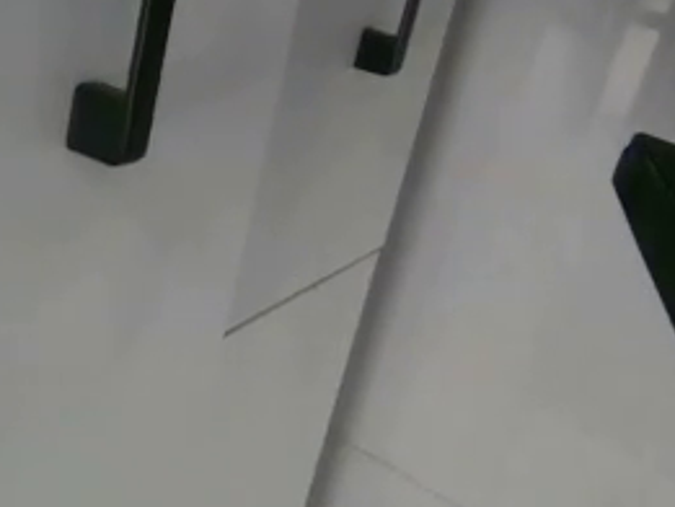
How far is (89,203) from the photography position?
0.253 meters

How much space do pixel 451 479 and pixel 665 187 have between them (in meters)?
0.640

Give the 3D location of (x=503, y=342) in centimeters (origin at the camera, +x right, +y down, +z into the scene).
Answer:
(12.5, 6.8, 67.1)

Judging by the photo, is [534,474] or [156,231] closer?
[156,231]

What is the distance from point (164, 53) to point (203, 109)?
5.4 centimetres

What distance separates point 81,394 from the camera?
298 mm

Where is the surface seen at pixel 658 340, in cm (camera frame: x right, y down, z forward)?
(22.0, 5.9, 61.8)

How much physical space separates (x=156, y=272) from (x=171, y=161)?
0.043 meters

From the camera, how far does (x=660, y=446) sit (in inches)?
24.96

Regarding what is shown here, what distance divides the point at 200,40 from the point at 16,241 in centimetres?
9.0

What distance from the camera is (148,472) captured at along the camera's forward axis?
377 millimetres

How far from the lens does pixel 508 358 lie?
2.207 ft

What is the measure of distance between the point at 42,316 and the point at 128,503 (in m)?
0.145

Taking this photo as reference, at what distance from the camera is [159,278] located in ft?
1.011

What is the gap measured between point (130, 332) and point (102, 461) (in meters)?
0.062

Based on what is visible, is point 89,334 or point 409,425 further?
point 409,425

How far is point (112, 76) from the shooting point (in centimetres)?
23.6

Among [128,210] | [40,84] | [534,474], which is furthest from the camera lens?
[534,474]

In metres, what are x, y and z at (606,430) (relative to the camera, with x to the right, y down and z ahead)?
(0.194, 0.129, 0.651)

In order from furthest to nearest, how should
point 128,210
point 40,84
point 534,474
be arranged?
point 534,474 → point 128,210 → point 40,84

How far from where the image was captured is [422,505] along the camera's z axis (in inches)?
29.42

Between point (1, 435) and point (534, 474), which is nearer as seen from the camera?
point (1, 435)

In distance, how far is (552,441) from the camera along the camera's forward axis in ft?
2.210
